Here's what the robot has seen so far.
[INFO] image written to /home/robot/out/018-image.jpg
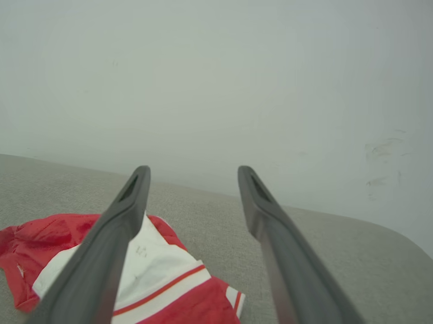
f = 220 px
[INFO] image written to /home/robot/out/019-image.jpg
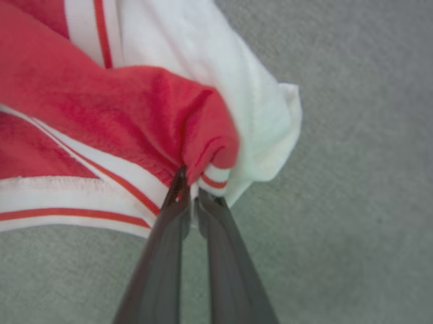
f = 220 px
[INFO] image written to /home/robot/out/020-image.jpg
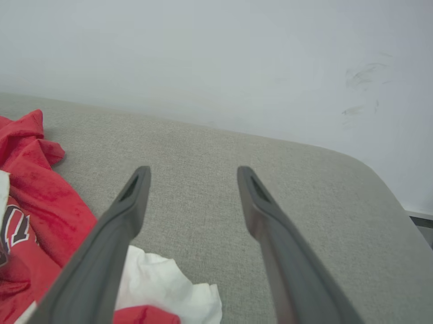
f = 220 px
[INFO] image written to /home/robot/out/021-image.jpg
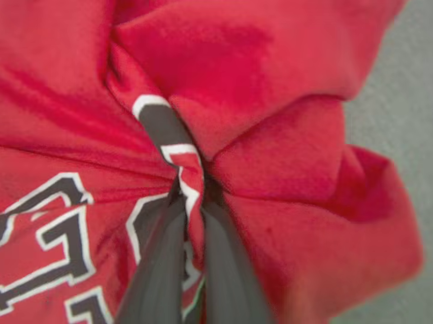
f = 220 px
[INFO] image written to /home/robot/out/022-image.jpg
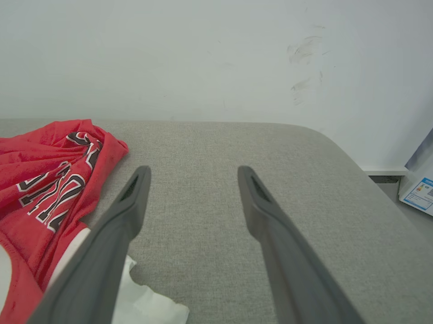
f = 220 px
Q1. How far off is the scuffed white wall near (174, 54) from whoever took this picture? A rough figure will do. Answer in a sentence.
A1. The depth is 519 millimeters.

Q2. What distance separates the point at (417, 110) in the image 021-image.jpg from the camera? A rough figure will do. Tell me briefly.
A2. Estimated at 117 millimeters.

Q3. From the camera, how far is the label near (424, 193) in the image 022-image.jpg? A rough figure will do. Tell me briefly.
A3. Depth: 764 millimeters.

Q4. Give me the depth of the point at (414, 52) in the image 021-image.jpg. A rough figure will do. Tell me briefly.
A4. About 116 millimeters from the camera.

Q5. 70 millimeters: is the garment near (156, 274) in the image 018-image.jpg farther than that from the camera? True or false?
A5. true

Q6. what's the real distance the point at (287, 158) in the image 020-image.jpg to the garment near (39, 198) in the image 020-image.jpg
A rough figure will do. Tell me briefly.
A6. About 364 millimeters apart.

